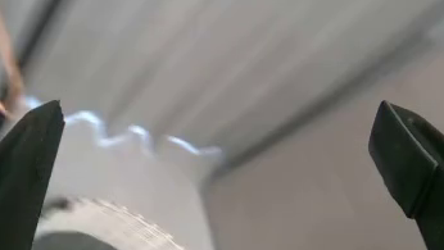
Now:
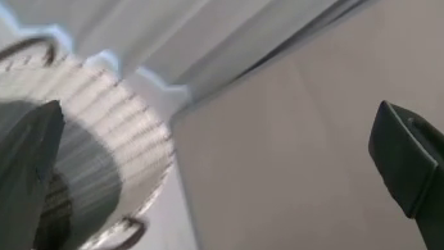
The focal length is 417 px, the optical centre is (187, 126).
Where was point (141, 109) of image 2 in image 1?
[158, 228]
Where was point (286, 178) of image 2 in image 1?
out of view
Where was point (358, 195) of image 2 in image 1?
out of view
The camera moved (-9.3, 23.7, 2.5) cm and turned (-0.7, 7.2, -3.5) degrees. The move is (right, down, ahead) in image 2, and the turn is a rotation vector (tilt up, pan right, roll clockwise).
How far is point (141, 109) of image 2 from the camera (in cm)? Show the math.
Same point in image 1: (158, 228)
Lens distortion: small
With the camera's turn undone = (158, 228) rotated by (0.7, -7.2, 3.5) degrees = (99, 221)
Shift in y = 221 - 109 = 112 px
Pixels from centre = 221 - 126 = 95 px
Depth = (focal length · move down - pixels from centre · move ahead) / shift = (417 · 23.7 - 95 · 2.5) / 112 = (9882.9 - 237.5) / 112 = 9645.4 / 112 = 86.1 cm
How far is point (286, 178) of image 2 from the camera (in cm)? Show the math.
Same point in image 1: out of view, so can't triangulate
Depth ≈ 132.4 cm
